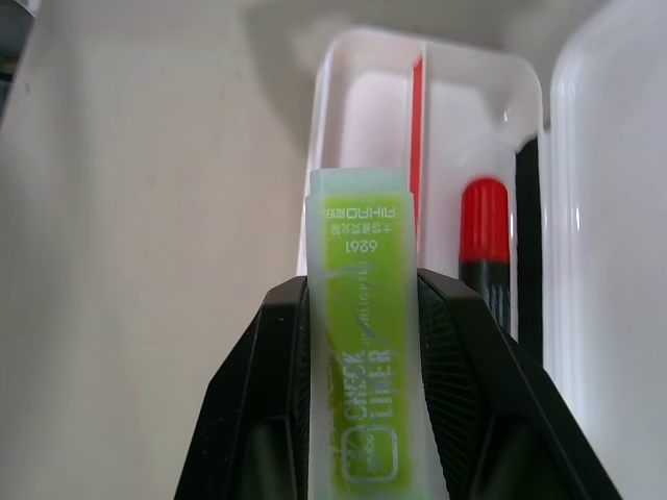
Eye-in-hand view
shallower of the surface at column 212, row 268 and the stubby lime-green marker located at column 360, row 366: the stubby lime-green marker located at column 360, row 366
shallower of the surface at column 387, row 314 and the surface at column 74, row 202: the surface at column 387, row 314
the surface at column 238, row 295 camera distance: 0.158 m
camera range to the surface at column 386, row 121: 0.177 m
